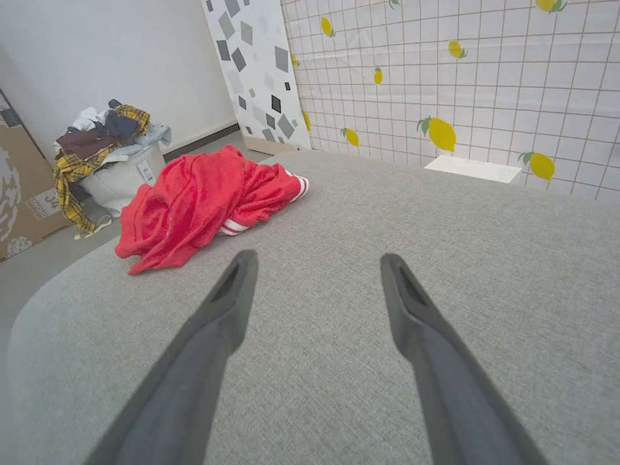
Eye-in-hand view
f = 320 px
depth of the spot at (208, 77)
Roughly 6.4 feet.
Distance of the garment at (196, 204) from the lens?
Roughly 1.1 feet.
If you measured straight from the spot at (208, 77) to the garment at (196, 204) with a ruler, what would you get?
Roughly 6.3 feet.
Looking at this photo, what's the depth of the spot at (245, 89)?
Roughly 4.9 feet.
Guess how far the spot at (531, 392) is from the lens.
Roughly 0.6 feet.
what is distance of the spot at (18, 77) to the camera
Roughly 4.6 feet.
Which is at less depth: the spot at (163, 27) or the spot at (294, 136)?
The spot at (294, 136).
